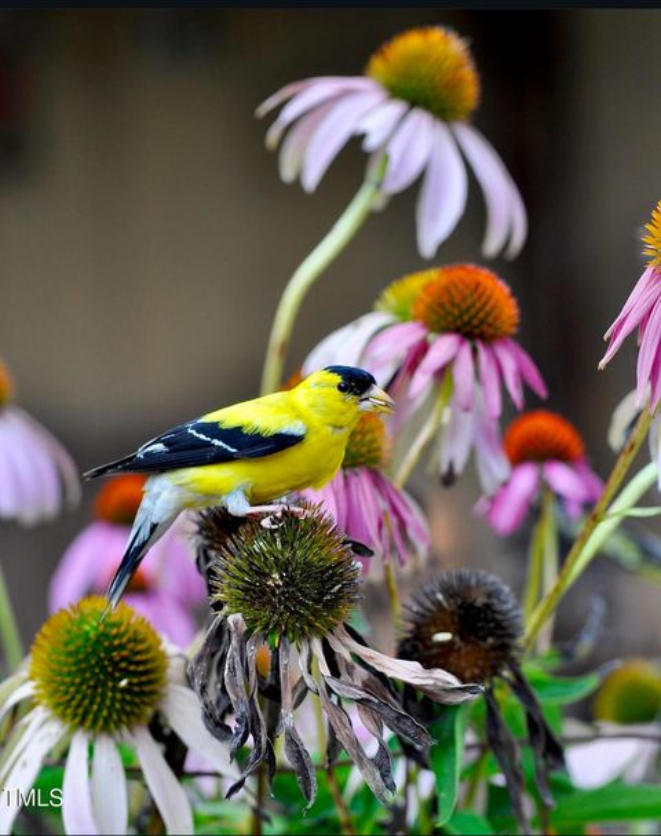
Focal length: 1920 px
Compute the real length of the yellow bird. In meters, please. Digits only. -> 0.10
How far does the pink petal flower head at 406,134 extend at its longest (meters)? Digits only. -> 0.11
